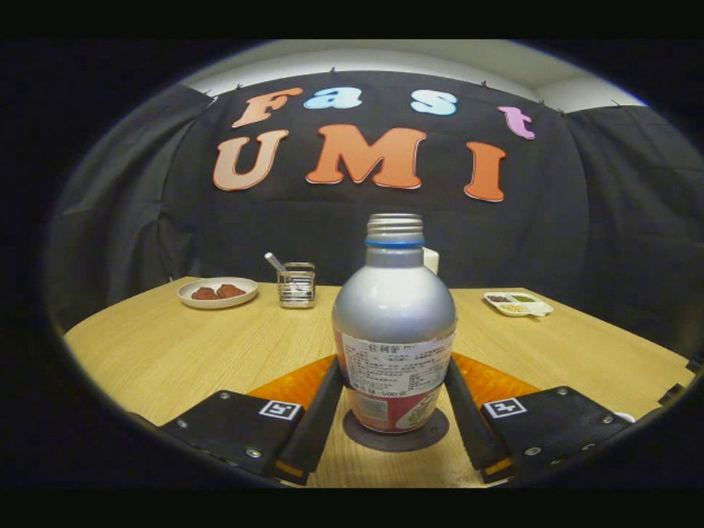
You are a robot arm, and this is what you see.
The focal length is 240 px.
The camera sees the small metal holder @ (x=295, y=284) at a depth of 48.1 centimetres.
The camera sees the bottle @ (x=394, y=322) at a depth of 9.7 centimetres.
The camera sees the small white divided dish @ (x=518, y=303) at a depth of 56.1 centimetres.
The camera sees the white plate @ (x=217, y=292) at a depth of 48.3 centimetres.
